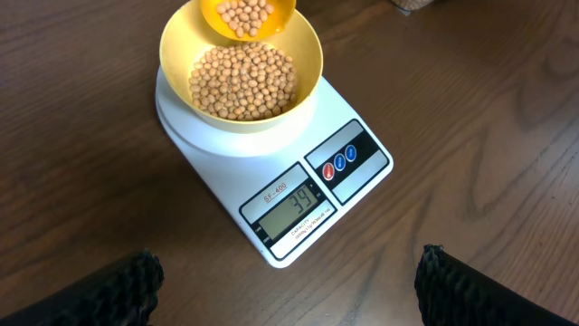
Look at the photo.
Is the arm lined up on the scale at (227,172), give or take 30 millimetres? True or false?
false
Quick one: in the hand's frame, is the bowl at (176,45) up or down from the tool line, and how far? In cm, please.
The TCP, moving up or down in the gripper frame to center on the bowl at (176,45), needs to go 5.5 centimetres up.
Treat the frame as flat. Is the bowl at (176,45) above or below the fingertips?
The bowl at (176,45) appears above the fingertips in the frame.
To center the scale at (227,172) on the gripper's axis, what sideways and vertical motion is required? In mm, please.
You'd move 54 millimetres to the left and 44 millimetres down.
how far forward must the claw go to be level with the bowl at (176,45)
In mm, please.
170 millimetres or so.
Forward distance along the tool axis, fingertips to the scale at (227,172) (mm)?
Approx. 148 millimetres.
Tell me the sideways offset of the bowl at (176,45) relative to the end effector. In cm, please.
Should be 8.8 centimetres to the left.
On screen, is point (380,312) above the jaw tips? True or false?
False.
